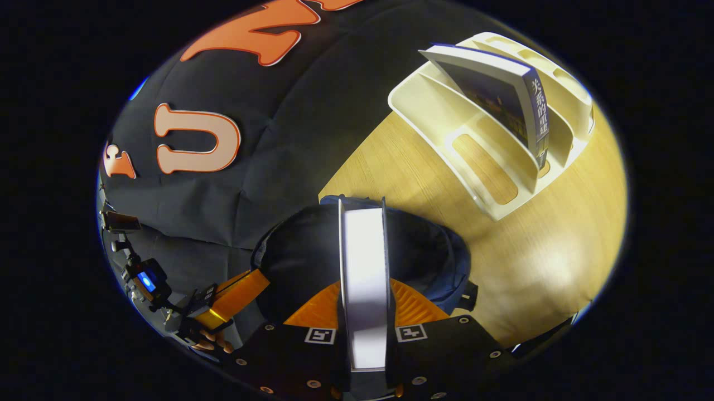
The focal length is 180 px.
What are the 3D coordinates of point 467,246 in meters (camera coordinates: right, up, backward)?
(0.199, -0.083, -0.273)

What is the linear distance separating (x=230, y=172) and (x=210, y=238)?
1.036 feet

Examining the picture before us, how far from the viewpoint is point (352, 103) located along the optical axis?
16.50 inches

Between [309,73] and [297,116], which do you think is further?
[297,116]

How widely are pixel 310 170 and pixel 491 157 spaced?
561mm

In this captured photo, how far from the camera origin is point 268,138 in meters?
0.42

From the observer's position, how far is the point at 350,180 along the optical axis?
61.0cm

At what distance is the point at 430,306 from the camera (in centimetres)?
8.6

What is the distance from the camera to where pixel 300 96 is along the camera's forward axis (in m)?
0.34

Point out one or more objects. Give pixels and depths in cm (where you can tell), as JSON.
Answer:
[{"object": "bookshelf", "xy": [479, 151], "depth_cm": 27.5}, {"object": "book", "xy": [364, 278], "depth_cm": 10.9}, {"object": "schoolbag", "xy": [424, 250]}]

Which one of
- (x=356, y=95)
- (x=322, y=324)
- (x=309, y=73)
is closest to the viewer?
(x=322, y=324)

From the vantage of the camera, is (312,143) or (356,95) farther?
(312,143)

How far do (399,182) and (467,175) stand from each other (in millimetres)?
183

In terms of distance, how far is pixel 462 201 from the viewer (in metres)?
0.30

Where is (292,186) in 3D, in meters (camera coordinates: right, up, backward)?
(-0.257, 0.087, -0.667)

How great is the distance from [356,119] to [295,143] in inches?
7.81

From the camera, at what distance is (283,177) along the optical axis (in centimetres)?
60.1

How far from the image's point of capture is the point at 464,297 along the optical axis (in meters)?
0.24
